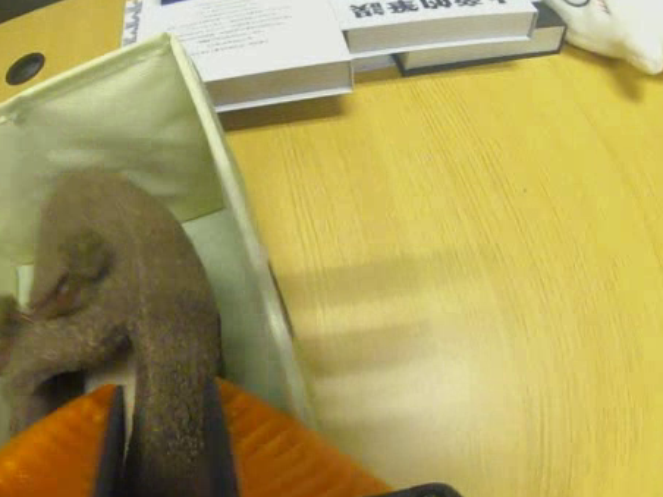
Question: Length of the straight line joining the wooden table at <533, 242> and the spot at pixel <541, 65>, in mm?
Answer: 201

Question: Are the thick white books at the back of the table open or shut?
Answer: They are shut

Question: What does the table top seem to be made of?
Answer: Light-coloured wood

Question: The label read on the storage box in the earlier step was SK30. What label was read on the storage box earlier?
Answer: The label read on the storage box was SK30.

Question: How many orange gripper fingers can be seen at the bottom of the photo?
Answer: Two

